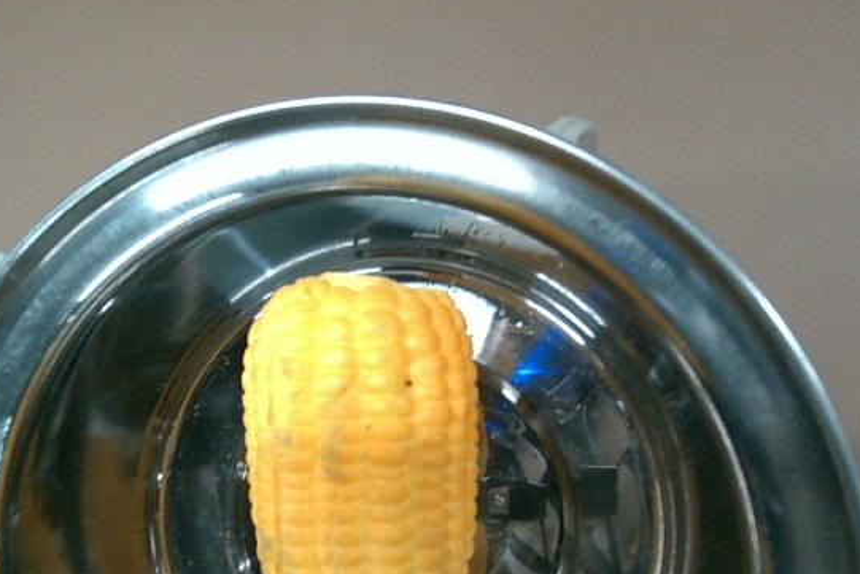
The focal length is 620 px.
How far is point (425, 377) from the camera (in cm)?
11.6
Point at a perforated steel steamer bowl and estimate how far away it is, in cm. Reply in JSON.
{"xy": [673, 506], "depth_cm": 17.5}
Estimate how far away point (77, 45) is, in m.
0.31
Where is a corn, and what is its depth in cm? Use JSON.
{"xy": [358, 379], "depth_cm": 11.3}
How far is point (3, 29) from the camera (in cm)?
32.1
